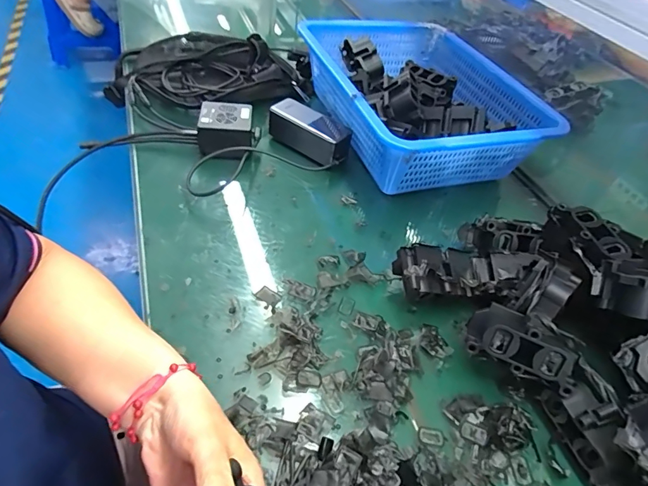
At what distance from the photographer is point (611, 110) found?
992 millimetres

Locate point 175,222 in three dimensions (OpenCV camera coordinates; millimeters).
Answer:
(-190, -26, 527)

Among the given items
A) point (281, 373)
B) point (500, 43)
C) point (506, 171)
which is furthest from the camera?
point (500, 43)

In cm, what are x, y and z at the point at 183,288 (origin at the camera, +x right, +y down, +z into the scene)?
(-15.5, 5.0, 45.6)

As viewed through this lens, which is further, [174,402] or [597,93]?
[597,93]

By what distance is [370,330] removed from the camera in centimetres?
44.8

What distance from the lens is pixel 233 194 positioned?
5.285 feet

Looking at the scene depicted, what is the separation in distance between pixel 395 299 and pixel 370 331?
0.061 m

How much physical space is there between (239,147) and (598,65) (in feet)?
3.778

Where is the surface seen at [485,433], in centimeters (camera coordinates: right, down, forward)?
(15.0, 17.7, 38.2)

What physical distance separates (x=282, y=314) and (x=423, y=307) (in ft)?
0.545

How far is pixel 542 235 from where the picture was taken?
50.9 cm

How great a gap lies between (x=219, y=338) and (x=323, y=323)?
0.110 m

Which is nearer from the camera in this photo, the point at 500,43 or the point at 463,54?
the point at 463,54

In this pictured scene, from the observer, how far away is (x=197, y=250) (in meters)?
0.495

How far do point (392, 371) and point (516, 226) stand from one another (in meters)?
0.248

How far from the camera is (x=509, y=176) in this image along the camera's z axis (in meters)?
0.702

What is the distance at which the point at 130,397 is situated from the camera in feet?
0.958

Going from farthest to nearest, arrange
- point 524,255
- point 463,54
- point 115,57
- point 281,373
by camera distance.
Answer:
point 115,57
point 463,54
point 524,255
point 281,373

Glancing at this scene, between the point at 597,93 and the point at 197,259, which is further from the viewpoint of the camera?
the point at 597,93

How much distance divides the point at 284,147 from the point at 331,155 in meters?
0.098

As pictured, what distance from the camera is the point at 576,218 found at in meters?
0.463

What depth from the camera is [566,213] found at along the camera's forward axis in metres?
0.470
